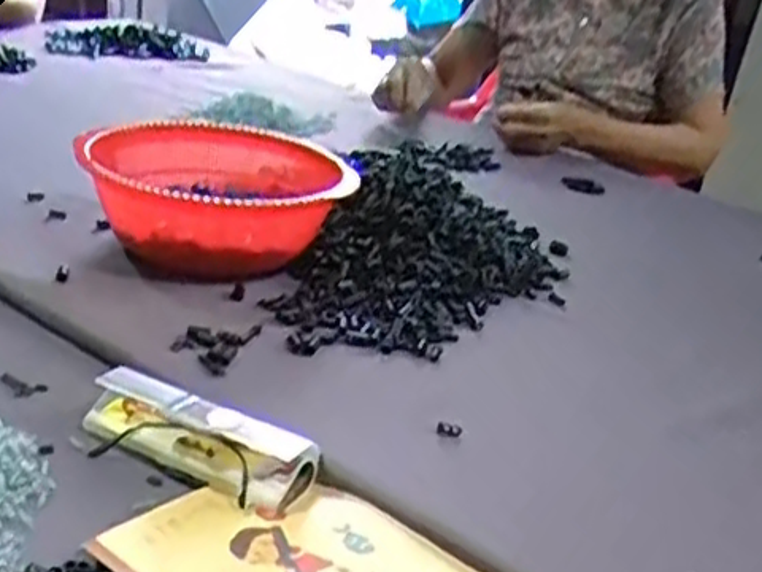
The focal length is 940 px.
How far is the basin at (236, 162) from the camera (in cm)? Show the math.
Edge pixels: (73, 153), (360, 183)
Actual size ≈ 26.6 cm
Size in pixels = √((360 − 73)² + (183 − 153)²) = 289 px
Distance from the camera = focal length × actual size / size in pixels = 940 × 26.6 / 289 = 86.5 cm
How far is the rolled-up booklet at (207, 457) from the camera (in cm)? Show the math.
Edge pixels: (95, 401), (311, 486)
Actual size ≈ 14.4 cm
Size in pixels = √((311 − 95)² + (486 − 401)²) = 232 px
Distance from the camera = focal length × actual size / size in pixels = 940 × 14.4 / 232 = 58.3 cm
